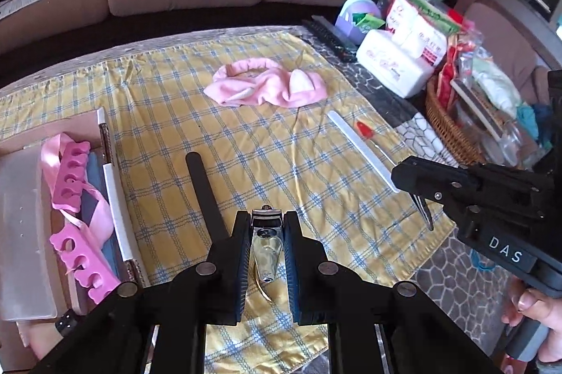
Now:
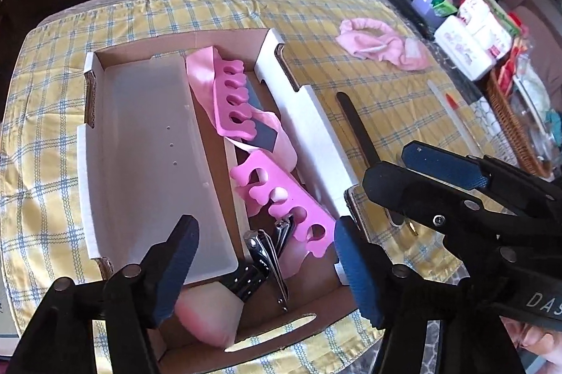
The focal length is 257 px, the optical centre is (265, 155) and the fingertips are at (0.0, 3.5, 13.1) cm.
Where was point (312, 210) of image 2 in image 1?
[106, 277]
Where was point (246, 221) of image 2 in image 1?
[73, 280]
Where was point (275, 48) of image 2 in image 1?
[100, 128]
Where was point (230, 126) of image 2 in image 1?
[60, 201]
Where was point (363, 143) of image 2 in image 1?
[203, 206]
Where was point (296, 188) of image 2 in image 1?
[94, 256]
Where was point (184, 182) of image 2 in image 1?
[27, 248]
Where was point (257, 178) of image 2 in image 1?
[68, 246]
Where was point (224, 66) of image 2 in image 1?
[73, 148]
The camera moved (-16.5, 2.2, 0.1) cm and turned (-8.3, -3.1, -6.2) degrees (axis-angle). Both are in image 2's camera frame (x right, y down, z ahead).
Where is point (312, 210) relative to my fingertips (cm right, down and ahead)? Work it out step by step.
In image 1: (106, 277)
Lens distortion: too large to triangulate
Estimated depth ≈ 18.6 cm
Right of the camera ≈ 3.5 cm
Down from the camera ≈ 4.1 cm
Offset = (right, down, depth) - fingertips = (3.5, 4.1, 18.6) - (0.0, 3.5, 13.1) = (3.5, 0.6, 5.5) cm
Between the fingers? no
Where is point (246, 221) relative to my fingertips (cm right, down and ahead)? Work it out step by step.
In image 1: (73, 280)
Lens distortion: too large to triangulate
Estimated depth ≈ 18.5 cm
Right of the camera = (x - centre x) · depth / focal length = (246 - 265) · 18.5 / 257 = -1.4 cm
Down from the camera = (y - centre y) · depth / focal length = (221 - 155) · 18.5 / 257 = 4.8 cm
Offset = (right, down, depth) - fingertips = (-1.4, 4.8, 18.5) - (0.0, 3.5, 13.1) = (-1.4, 1.3, 5.4) cm
Between the fingers? no
